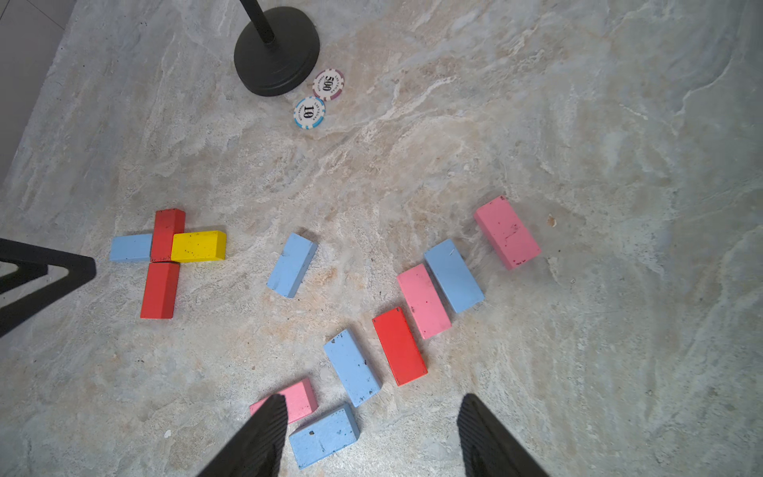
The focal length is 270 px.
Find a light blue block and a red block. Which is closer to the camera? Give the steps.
Light blue block: at (292, 264), depth ≈ 28.2 cm
Red block: at (403, 356), depth ≈ 24.4 cm
Comparison: 24.4 < 28.2
Answer: red block
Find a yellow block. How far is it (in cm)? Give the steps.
Location: (194, 245)
Opposite edges: (171, 248), (225, 245)
Size in pixels = sqrt((225 - 171)^2 + (248 - 245)^2) = 54 px
Physical size ≈ 6.6 cm
Distance from the camera = focal length * physical size / size in pixels = 270 * 6.6 / 54 = 33.0 cm
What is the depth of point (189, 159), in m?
0.356
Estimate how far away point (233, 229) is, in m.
0.322
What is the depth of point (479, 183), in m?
0.272
